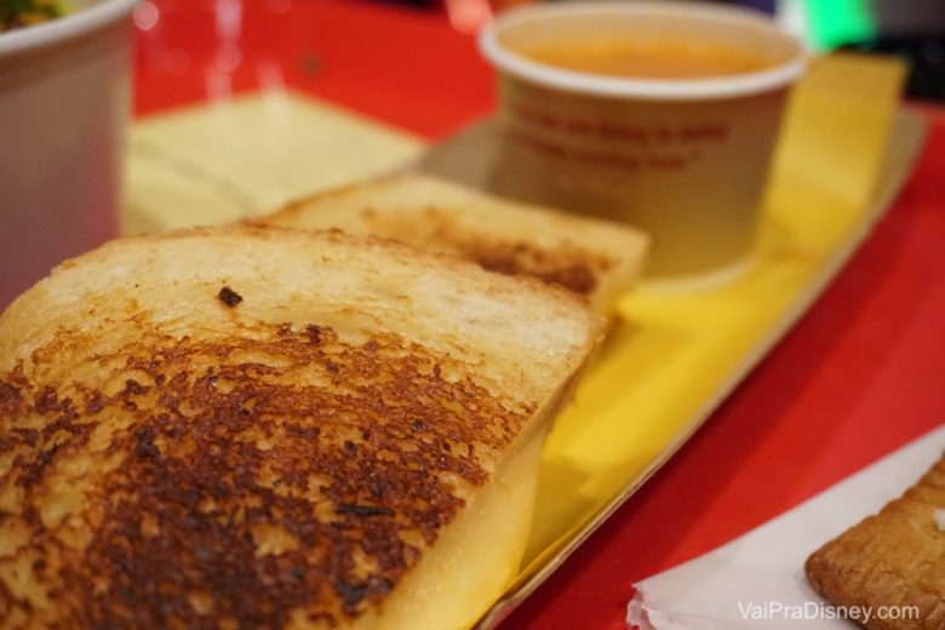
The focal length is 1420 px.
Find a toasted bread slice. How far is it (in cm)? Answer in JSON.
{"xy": [484, 232], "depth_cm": 37.1}
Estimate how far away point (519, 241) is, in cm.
36.6
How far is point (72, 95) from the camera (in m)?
0.320
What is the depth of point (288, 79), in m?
0.524
